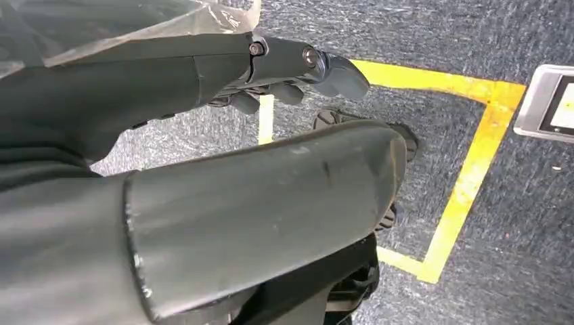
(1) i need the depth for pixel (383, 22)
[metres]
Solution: I'd say 0.549 m.
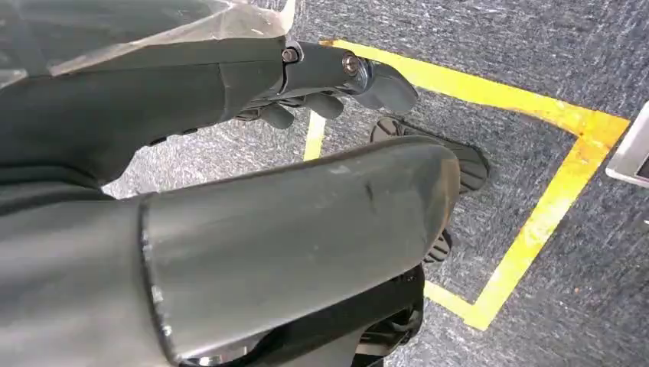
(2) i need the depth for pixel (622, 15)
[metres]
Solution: I'd say 0.430 m.
